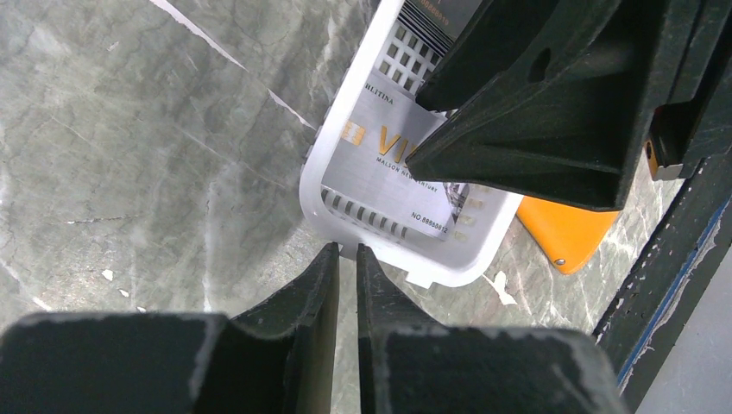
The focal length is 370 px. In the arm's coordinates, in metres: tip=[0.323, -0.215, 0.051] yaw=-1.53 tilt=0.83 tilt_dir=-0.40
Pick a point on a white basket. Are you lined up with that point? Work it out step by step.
White basket: pixel (448, 262)
Going straight down, the gripper lands at: (318, 232)
Offset right in the picture ≈ 0.054 m
Offset up in the picture ≈ -0.012 m
Picture right, in the arm's axes = (cos(yaw), sin(yaw)) = (cos(-1.53), sin(-1.53)) = (0.041, -0.999)
Picture up, in the arm's axes = (-sin(yaw), cos(yaw)) = (0.999, 0.041)
Move = offset right × picture right + offset up × picture up = 0.054 × (0.041, -0.999) + (-0.012) × (0.999, 0.041) = (-0.010, -0.054) m
Goal = tip + move = (0.323, -0.215) + (-0.010, -0.054) = (0.313, -0.269) m
Length of the move = √((-0.010)² + (-0.054)²) = 0.055 m
Lined up (within 0.02 m)? 0.055 ≥ 0.02, so no
